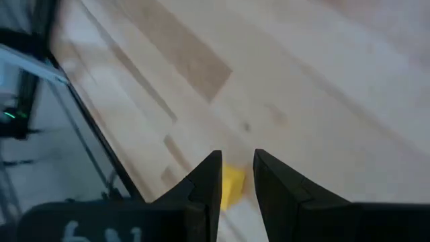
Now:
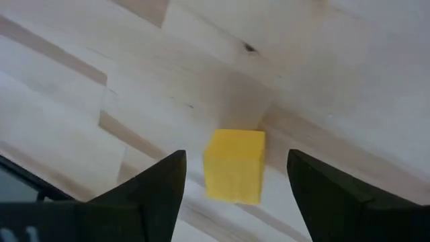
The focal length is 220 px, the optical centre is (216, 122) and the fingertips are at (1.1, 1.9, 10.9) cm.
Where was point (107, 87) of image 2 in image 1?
[175, 124]
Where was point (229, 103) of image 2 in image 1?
[231, 152]
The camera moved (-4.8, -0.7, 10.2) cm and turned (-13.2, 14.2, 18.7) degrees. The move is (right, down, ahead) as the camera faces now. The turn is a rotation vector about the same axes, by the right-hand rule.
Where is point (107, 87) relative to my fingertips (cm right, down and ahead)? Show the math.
In image 1: (175, 124)
Lens distortion: small
Without the rotation = (175, 124) rotated by (13.2, -14.2, -18.7) degrees = (108, 95)
Parallax in y = 95 − 87 = 8 px, too small to triangulate
Estimated depth ≈ 14.5 cm
Right of the camera = (x − centre x) × depth / focal length = (107 − 216) × 14.5 / 220 = -7.2 cm
Down from the camera = (y − centre y) × depth / focal length = (87 − 122) × 14.5 / 220 = -2.3 cm
Offset = (right, down, depth) − fingertips = (-7.2, -2.3, 14.5) − (1.1, 1.9, 10.9) = (-8.3, -4.2, 3.6) cm
Would closing now pinch that exact spot? no
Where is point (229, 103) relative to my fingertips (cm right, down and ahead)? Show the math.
In image 1: (231, 152)
Lens distortion: small
Without the rotation = (231, 152) rotated by (13.2, -14.2, -18.7) degrees = (177, 104)
Parallax in x = 177 − 229 = -52 px
Pixels from centre = 177 − 216 = -39 px
Depth = (focal length × move right − pixels from centre × move ahead) / parallax = (220 × (-4.8) − (-39) × 10.2) / (-52) = (-1056 − (-397.8)) / (-52) = -658.2 / (-52) = 12.7 cm
Right of the camera = (x − centre x) × depth / focal length = (229 − 216) × 12.7 / 220 = 0.8 cm
Down from the camera = (y − centre y) × depth / focal length = (103 − 122) × 12.7 / 220 = -1.1 cm
Offset = (right, down, depth) − fingertips = (0.8, -1.1, 12.7) − (1.1, 1.9, 10.9) = (-0.3, -3.0, 1.8) cm
Would closing now pinch that exact spot? no
